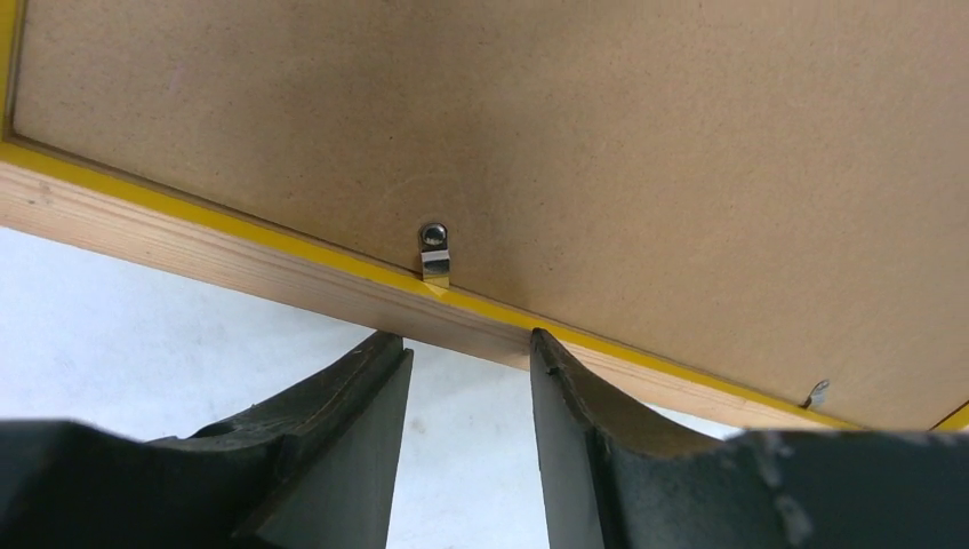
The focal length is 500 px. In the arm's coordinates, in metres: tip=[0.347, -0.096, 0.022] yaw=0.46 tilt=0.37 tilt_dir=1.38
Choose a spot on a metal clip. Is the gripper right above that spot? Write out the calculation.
Metal clip: at (435, 253)
Where the gripper would land: (460, 322)
Offset right in the picture: about -0.006 m
Offset up in the picture: about 0.024 m
Picture right, in the arm's axes = (cos(yaw), sin(yaw)) = (cos(0.46), sin(0.46)) = (0.896, 0.444)
Picture up, in the arm's axes = (-sin(yaw), cos(yaw)) = (-0.444, 0.896)
Move = offset right * picture right + offset up * picture up = -0.006 * (0.896, 0.444) + 0.024 * (-0.444, 0.896) = (-0.016, 0.019) m
New position = tip + move = (0.347, -0.096) + (-0.016, 0.019) = (0.331, -0.077) m
Length of the move = sqrt((-0.016)^2 + 0.019^2) = 0.025 m
Lined up (within 0.02 m)? 0.025 >= 0.02, so no
